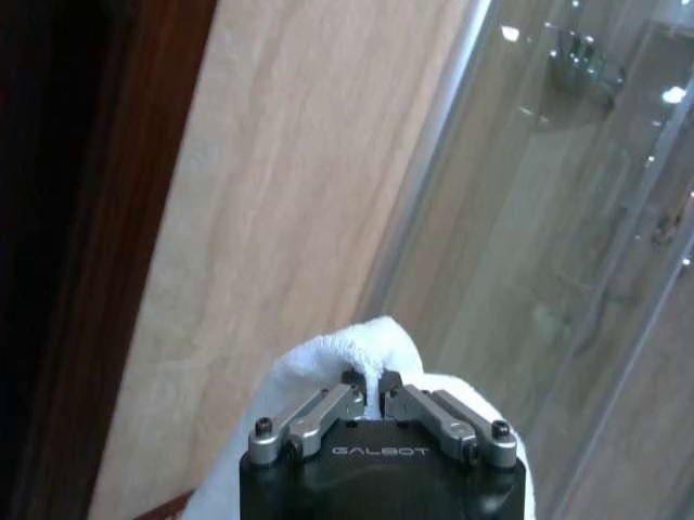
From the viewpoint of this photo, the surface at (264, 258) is 567 millimeters away.
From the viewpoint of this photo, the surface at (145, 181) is 378 millimeters away.
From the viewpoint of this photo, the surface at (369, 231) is 766 millimeters away.
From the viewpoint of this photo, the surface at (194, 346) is 529 millimeters away.
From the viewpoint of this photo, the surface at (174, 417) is 550 millimeters away.
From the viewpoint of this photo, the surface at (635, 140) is 607 millimeters away.
